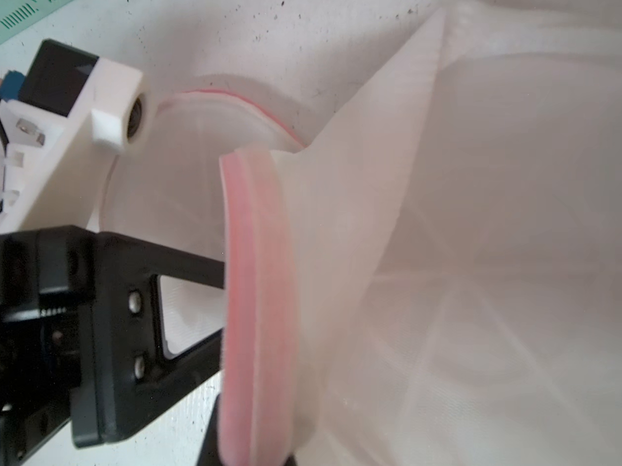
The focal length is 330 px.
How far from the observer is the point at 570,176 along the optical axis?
0.136m

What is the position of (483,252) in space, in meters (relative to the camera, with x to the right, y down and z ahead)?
(0.064, 0.007, 0.141)

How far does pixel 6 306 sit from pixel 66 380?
0.032 metres

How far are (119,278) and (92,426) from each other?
0.153 ft

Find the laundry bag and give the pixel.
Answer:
(512,245)

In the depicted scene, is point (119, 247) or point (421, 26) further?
point (421, 26)

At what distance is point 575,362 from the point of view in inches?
5.26

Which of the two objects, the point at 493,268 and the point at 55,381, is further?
the point at 493,268

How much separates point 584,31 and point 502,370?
120mm

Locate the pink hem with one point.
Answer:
(256,311)

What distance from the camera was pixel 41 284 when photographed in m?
0.095

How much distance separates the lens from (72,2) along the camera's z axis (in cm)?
25.8

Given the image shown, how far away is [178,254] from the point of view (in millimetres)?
132

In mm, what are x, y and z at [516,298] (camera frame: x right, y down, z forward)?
(74, 22, 139)

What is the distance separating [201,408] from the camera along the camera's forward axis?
0.713 ft

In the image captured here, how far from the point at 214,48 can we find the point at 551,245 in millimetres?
198

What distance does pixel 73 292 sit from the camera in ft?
0.324

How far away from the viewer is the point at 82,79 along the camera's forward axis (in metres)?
0.125

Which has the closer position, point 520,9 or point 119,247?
point 119,247
